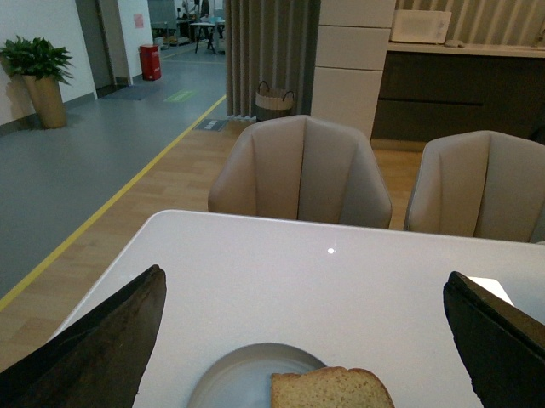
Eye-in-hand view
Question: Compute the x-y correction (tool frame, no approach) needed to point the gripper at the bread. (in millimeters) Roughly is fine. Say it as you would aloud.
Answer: Sixty-one millimetres to the right / three hundred twenty millimetres down

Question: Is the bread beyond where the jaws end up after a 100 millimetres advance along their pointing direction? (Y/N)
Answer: Y

